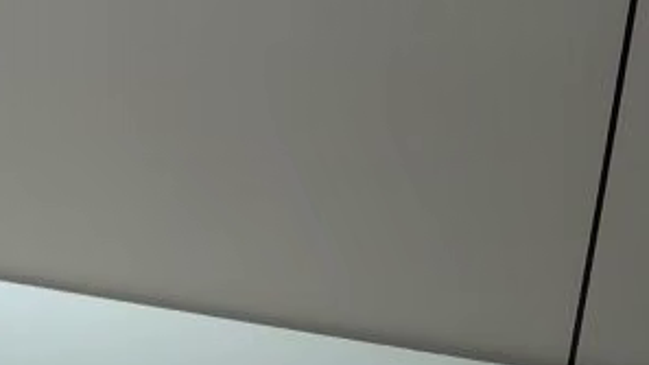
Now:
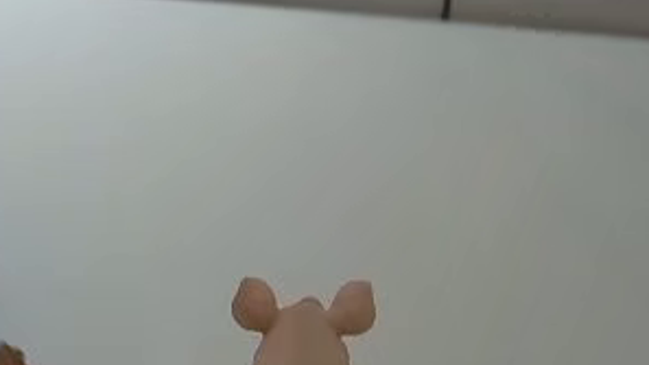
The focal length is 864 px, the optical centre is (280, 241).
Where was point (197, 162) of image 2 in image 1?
out of view
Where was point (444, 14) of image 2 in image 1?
out of view
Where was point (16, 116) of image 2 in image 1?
out of view
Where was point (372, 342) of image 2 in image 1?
out of view
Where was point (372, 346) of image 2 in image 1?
out of view
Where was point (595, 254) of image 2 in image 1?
out of view
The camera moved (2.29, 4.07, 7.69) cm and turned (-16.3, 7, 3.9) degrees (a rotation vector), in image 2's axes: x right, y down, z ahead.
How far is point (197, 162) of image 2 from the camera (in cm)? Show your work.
Same point in image 1: out of view, so can't triangulate
Depth ≈ 39.2 cm
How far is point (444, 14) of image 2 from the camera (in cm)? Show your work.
Same point in image 1: out of view, so can't triangulate
Depth ≈ 51.5 cm
